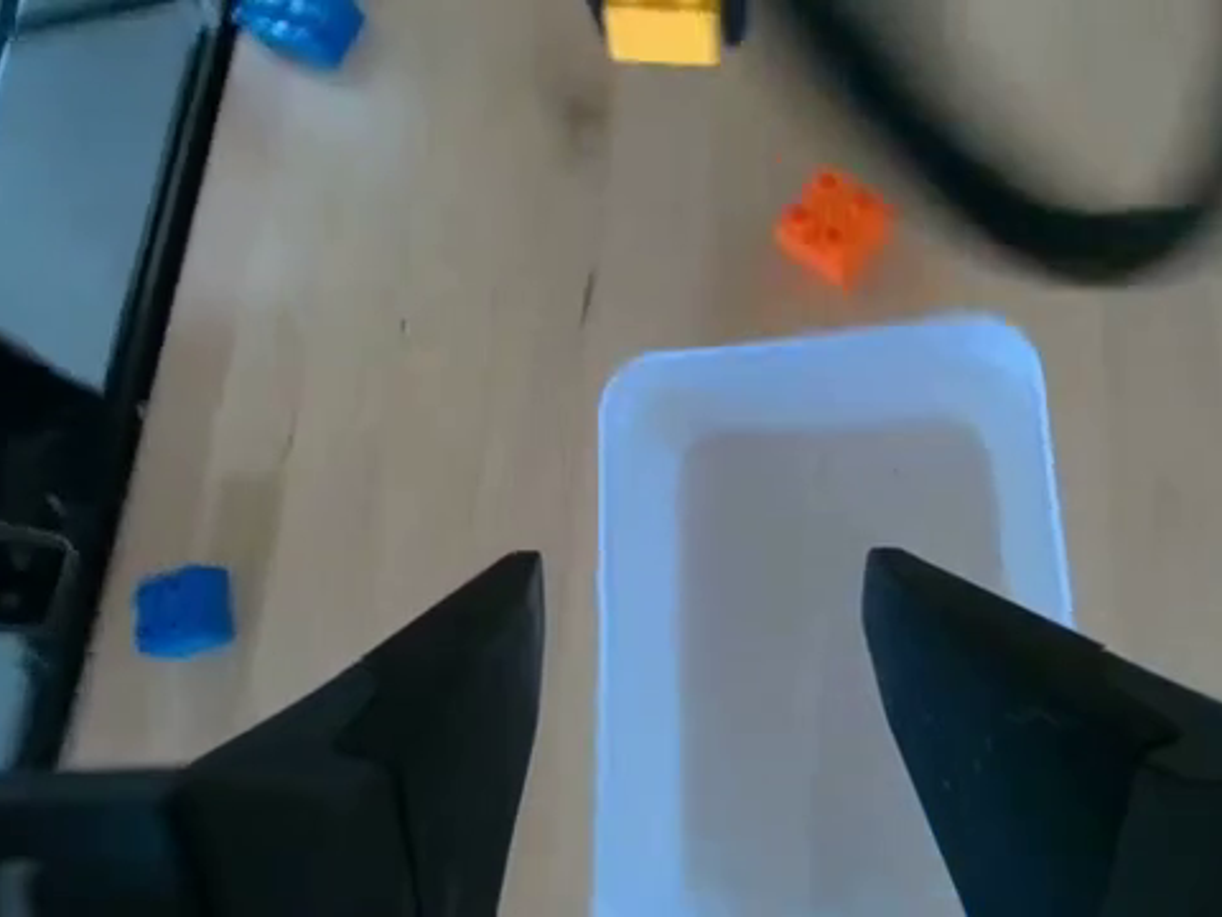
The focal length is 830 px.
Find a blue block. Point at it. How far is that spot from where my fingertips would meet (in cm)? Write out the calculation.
Where the fingertips would meet: pixel (721, 600), depth ≈ 10.9 cm
Blue block: pixel (184, 597), depth ≈ 34.4 cm
Ahead = object depth − fingertip depth = 34.4 − 10.9 = 23.5 cm
Right of the fingertips ≈ -20.1 cm
Down from the fingertips ≈ 3.9 cm
Distance = √(ahead² + right² + down²) = √(23.5² + (-20.1)² + 3.9²) = 31.2 cm
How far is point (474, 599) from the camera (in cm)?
9.1
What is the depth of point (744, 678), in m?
0.288
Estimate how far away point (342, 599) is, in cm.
34.6
